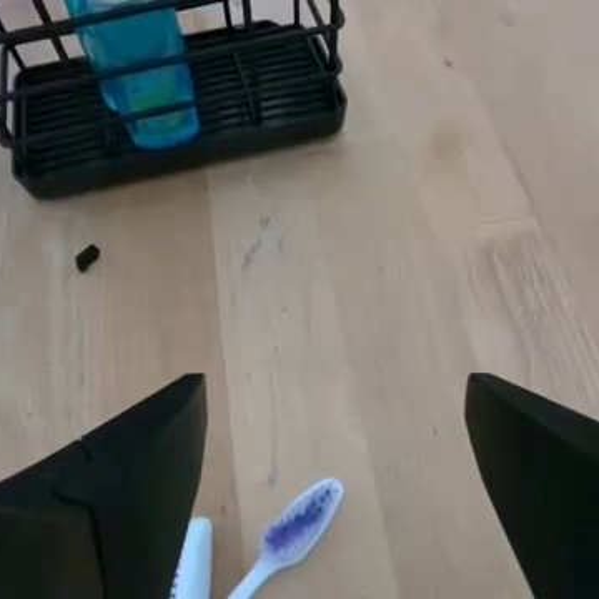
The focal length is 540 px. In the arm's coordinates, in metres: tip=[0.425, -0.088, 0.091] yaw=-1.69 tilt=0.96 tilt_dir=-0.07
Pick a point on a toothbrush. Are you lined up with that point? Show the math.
Toothbrush: pixel (293, 533)
Spot straight below the gripper: (331, 488)
Offset right in the image ≈ -0.012 m
Offset up in the image ≈ -0.014 m
Image right, in the arm's axes = (cos(yaw), sin(yaw)) = (cos(-1.69), sin(-1.69)) = (-0.119, -0.993)
Image up, in the arm's axes = (-sin(yaw), cos(yaw)) = (0.993, -0.119)
Move = offset right · image right + offset up · image up = -0.012 · (-0.119, -0.993) + (-0.014) · (0.993, -0.119) = (-0.012, 0.014) m
New position = tip + move = (0.425, -0.088) + (-0.012, 0.014) = (0.413, -0.074) m
Distance to move = √((-0.012)² + 0.014²) = 0.018 m
Lined up (within 0.02 m)? 0.018 < 0.02, so yes
